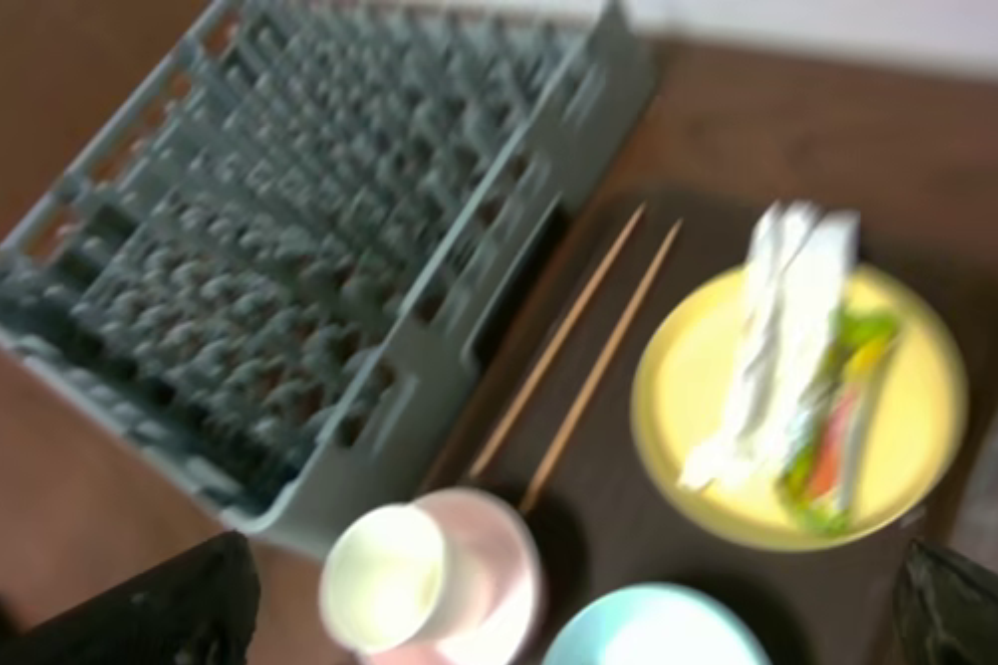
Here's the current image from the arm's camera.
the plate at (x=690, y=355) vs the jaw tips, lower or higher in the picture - higher
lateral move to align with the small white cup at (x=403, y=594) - 9.7 centimetres to the left
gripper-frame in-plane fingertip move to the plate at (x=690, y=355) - 8.1 centimetres to the right, 11.1 centimetres down
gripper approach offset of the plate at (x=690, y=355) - 32.9 centimetres
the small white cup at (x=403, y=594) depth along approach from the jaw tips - 21.2 centimetres
